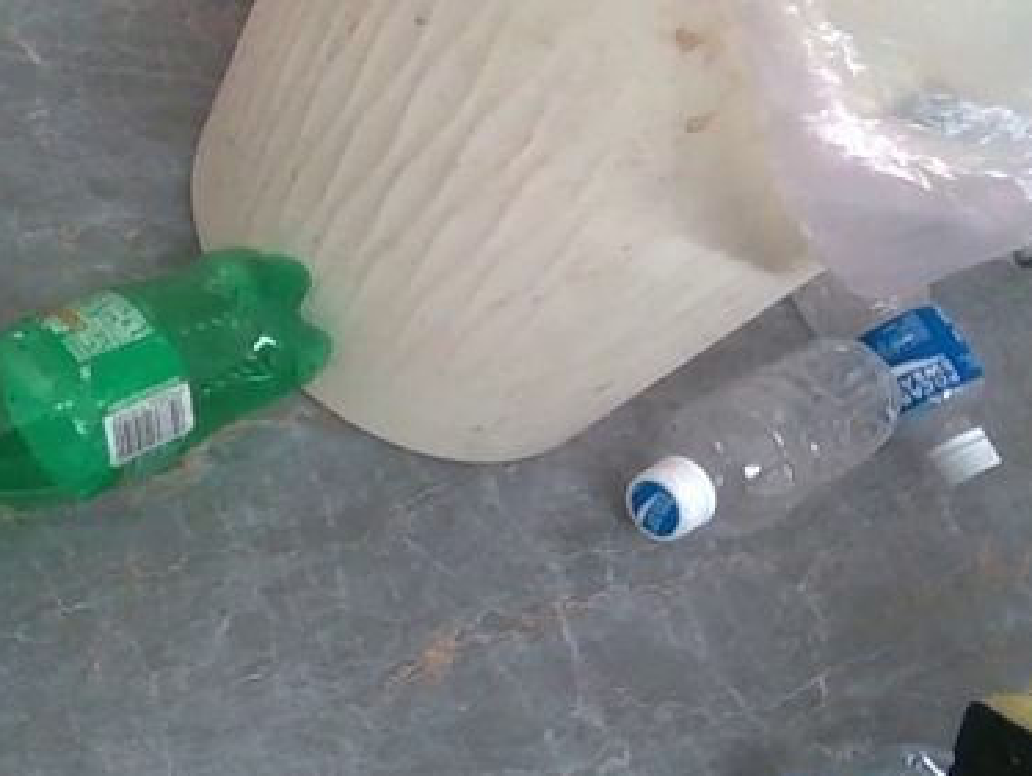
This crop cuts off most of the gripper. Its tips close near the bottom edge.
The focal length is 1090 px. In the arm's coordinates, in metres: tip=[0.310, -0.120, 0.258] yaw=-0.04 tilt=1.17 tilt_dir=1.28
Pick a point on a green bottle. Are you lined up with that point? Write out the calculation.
Green bottle: pixel (84, 415)
Where the gripper would land if lowered vertically: below the image
Error right in the image ≈ -0.001 m
Error up in the image ≈ 0.147 m
Image right, in the arm's axes = (cos(yaw), sin(yaw)) = (cos(-0.04), sin(-0.04)) = (0.999, -0.040)
Image up, in the arm's axes = (-sin(yaw), cos(yaw)) = (0.040, 0.999)
Move = error right * image right + error up * image up = -0.001 * (0.999, -0.040) + 0.147 * (0.040, 0.999) = (0.005, 0.147) m
New position = tip + move = (0.310, -0.120) + (0.005, 0.147) = (0.315, 0.027) m
Distance to move = sqrt(0.005^2 + 0.147^2) = 0.147 m
Lined up (within 0.02 m)? 0.147 >= 0.02, so no
